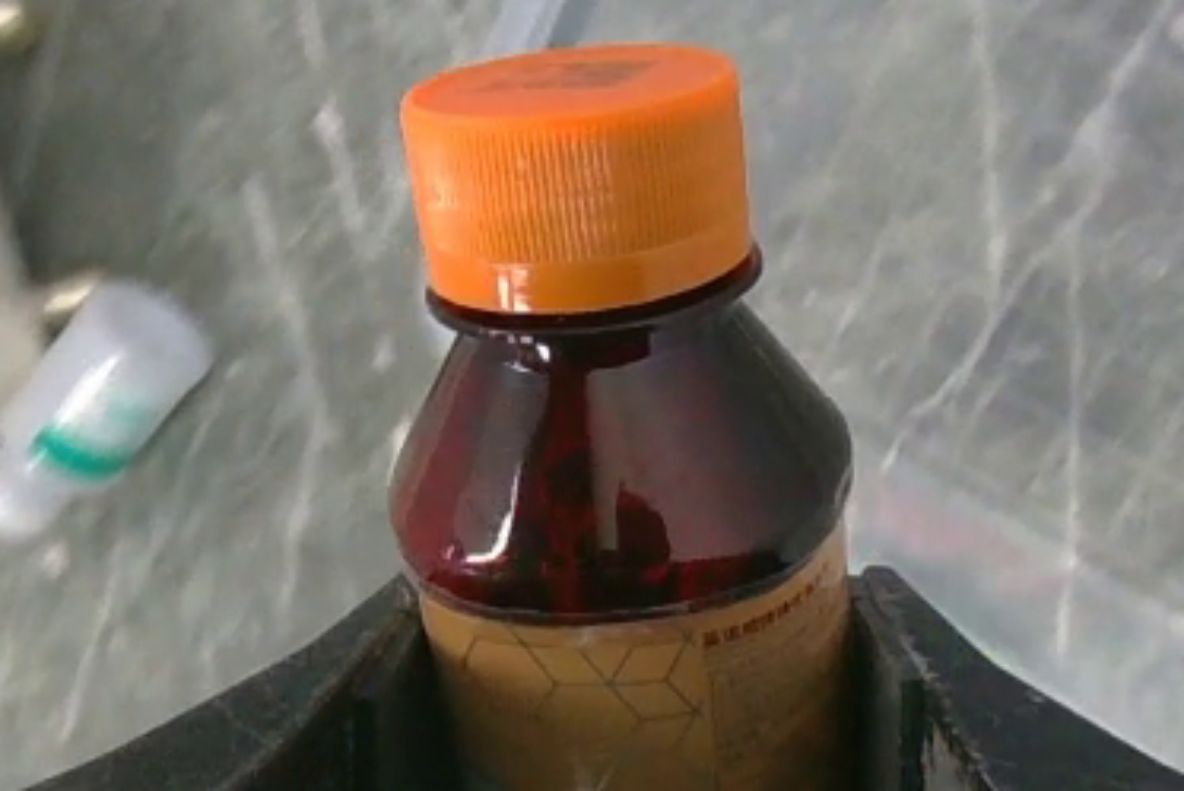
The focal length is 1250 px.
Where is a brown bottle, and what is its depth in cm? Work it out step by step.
Location: (617, 497)
Endpoints: (408, 560), (843, 551)
Apparent span = sqrt((843 - 408)^2 + (560 - 551)^2) = 435 px
True span ≈ 3.9 cm
Distance = focal length * true span / apparent span = 1250 * 3.9 / 435 = 11.2 cm
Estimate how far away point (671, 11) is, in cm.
36.6
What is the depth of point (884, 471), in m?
0.334
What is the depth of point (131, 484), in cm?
46.4
